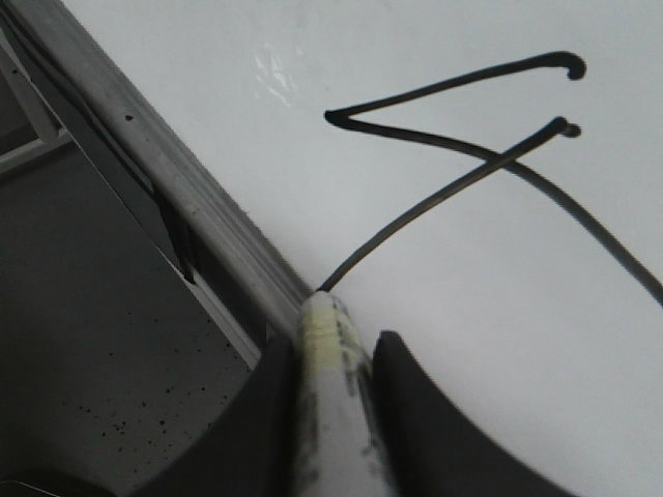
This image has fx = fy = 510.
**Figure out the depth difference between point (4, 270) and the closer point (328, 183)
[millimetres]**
875mm

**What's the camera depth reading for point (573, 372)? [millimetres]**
147mm

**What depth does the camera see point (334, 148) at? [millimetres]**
176mm

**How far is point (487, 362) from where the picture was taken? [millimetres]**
157mm

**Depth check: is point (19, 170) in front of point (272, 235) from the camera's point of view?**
nope

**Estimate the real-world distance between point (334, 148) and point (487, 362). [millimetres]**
86mm

